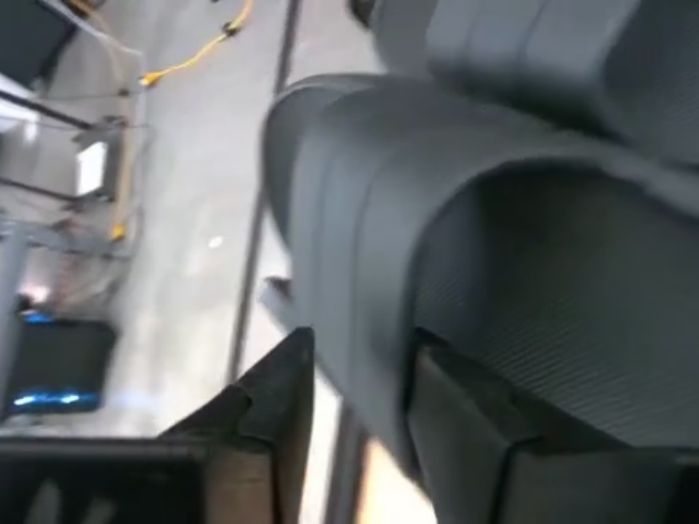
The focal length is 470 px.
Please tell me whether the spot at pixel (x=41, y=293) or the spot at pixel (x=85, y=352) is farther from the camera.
the spot at pixel (x=41, y=293)

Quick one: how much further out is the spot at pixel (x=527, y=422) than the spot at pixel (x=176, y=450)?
about 0.1 feet

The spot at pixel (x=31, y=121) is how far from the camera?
about 12.0 feet

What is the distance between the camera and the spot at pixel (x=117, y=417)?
about 7.4 feet

